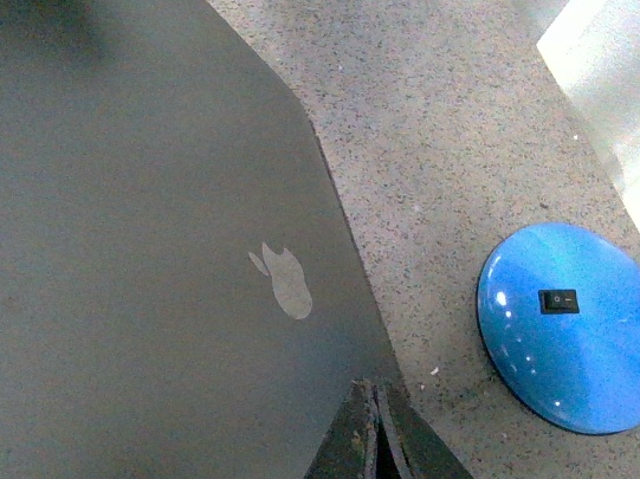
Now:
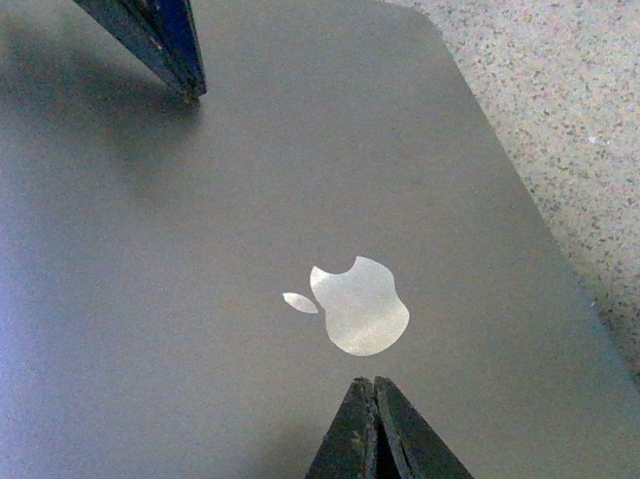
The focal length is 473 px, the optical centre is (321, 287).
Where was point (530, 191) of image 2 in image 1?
[360, 248]
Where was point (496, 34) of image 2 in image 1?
[356, 117]
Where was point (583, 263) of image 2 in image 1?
[389, 305]
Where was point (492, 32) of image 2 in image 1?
[354, 115]
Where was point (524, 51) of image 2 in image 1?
[376, 133]
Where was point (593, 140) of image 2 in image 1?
[415, 210]
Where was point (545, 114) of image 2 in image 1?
[383, 186]
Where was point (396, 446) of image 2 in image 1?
on the gripper
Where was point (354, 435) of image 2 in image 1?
on the gripper
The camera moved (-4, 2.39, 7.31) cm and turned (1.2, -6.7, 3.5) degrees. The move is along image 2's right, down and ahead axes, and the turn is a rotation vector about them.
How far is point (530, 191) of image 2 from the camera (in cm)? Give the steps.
Same point in image 1: (360, 248)
Lens distortion: small
Without the rotation = (360, 248) rotated by (-1.2, 6.7, -3.5) degrees = (414, 253)
Shift in x = 414 − 530 = -116 px
Pixels from centre = 414 − 321 = 93 px
Depth = (focal length × move right − pixels from centre × move ahead) ÷ shift = (473 × (-4) − 93 × 7.31) ÷ (-116) = (-1892 − 679.83) ÷ (-116) = -2571.83 ÷ (-116) = 22.2 cm
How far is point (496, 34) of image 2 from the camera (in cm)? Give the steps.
Same point in image 1: (356, 117)
Lens distortion: small
Without the rotation = (356, 117) rotated by (-1.2, 6.7, -3.5) degrees = (402, 122)
Shift in x = 402 − 496 = -94 px
Pixels from centre = 402 − 321 = 81 px
Depth = (focal length × move right − pixels from centre × move ahead) ÷ shift = (473 × (-4) − 81 × 7.31) ÷ (-94) = (-1892 − 592.11) ÷ (-94) = -2484.11 ÷ (-94) = 26.4 cm
